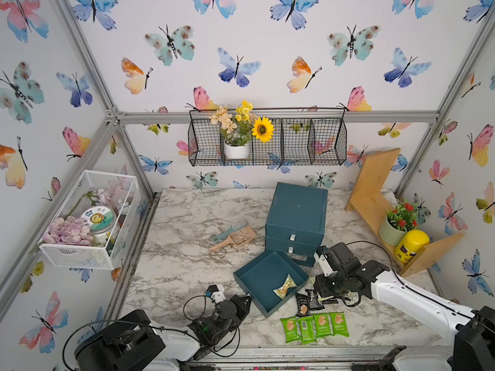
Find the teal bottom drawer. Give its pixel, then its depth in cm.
(261, 278), 95.0 cm
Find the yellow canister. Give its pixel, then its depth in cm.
(412, 242), 84.3 cm
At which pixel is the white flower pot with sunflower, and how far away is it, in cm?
(238, 128), 87.8 cm
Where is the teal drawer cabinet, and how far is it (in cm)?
(295, 221), 83.9 cm
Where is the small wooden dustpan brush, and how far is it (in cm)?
(240, 234), 108.2 cm
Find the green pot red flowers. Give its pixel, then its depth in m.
(402, 218), 0.883 m
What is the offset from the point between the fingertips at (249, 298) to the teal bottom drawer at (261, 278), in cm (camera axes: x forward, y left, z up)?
6.7, -3.8, 5.3
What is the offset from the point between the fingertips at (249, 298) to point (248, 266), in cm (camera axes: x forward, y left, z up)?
4.4, 0.8, 10.2
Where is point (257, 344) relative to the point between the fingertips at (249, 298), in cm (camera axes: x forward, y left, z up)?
-6.0, -2.8, -12.8
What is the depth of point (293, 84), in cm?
89.0
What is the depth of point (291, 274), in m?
0.948
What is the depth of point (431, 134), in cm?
99.4
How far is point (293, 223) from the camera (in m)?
0.838
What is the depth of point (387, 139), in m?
1.041
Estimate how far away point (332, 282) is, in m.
0.729
